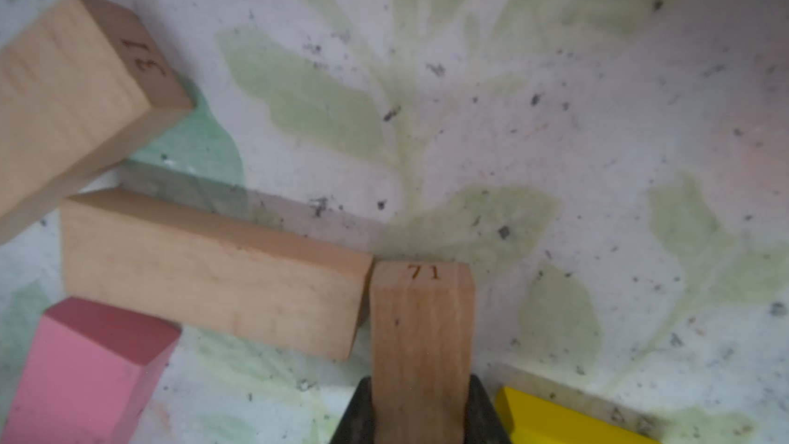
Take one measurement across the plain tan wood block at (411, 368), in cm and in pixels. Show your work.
Physical span ≈ 2.4 cm
Edge pixels: (372, 368), (469, 368)
Span in pixels = 469 - 372 = 97 px
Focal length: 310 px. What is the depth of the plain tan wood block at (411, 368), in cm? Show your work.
Depth = focal length · physical span / span in pixels = 310 · 2.4 / 97 = 7.7 cm
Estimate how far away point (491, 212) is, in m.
0.088
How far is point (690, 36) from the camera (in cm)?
7.6
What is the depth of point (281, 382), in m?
0.105
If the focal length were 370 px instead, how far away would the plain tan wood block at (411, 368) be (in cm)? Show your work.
Depth = focal length · physical span / span in pixels = 370 · 2.4 / 97 = 9.2 cm
